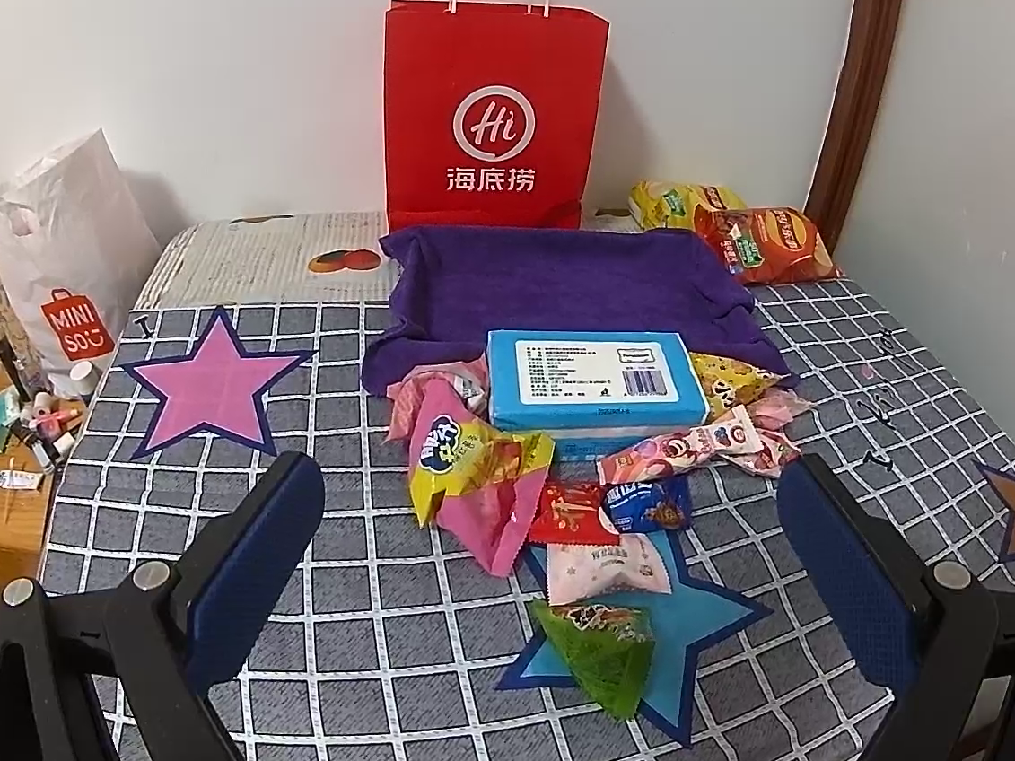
(1) Would the pink star at (213,388) have to shift right in the image to move horizontally toward the green packet at (607,642)?
Solution: Yes.
(2) If the camera fired its flash, would the green packet at (607,642) catch less of that light than the pink star at (213,388)?
Solution: No.
